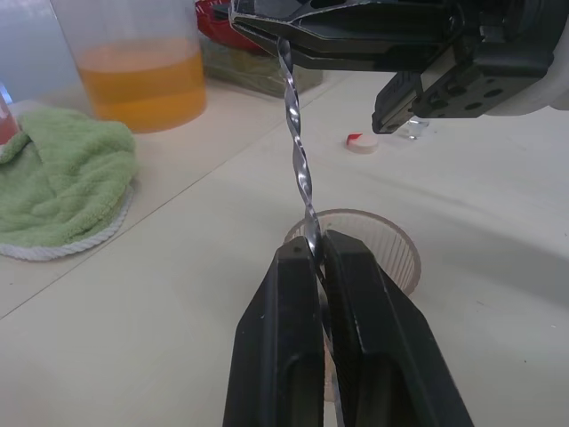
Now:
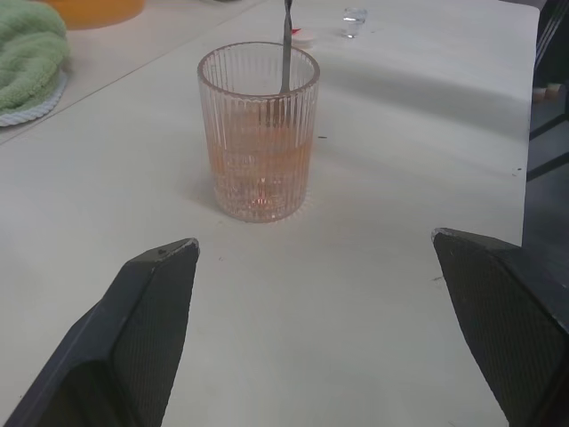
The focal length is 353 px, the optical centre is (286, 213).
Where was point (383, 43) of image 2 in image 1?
[449, 146]
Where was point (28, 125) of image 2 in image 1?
[94, 250]
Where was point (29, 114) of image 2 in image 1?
[96, 239]
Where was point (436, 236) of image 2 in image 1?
on the gripper
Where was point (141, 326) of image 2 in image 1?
on the gripper
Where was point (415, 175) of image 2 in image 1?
[513, 333]
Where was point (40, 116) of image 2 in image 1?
[105, 239]
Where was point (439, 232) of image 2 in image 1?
on the gripper
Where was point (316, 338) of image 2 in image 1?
out of view
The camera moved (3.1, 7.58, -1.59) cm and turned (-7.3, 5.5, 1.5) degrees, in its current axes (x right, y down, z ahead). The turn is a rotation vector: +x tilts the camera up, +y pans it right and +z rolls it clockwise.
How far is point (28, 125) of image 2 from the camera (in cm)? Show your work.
Same point in image 1: (94, 250)
Lens distortion: small
With the camera's turn undone = (94, 250) rotated by (7.3, -5.5, -1.5) degrees = (49, 211)
Parallax in y = 211 - 125 = 86 px
Pixels from centre = 211 - 213 = -2 px
Depth = (focal length · move down - pixels from centre · move ahead) / parallax = (353 · 7.58 - (-2) · (-1.59)) / 86 = (2675.74 - 3.18) / 86 = 2672.56 / 86 = 31.1 cm
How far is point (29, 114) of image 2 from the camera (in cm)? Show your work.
Same point in image 1: (96, 239)
Lens distortion: small
With the camera's turn undone = (96, 239) rotated by (7.3, -5.5, -1.5) degrees = (50, 200)
Parallax in y = 200 - 114 = 86 px
Pixels from centre = 200 - 213 = -13 px
Depth = (focal length · move down - pixels from centre · move ahead) / parallax = (353 · 7.58 - (-13) · (-1.59)) / 86 = (2675.74 - 20.67) / 86 = 2655.07 / 86 = 30.9 cm
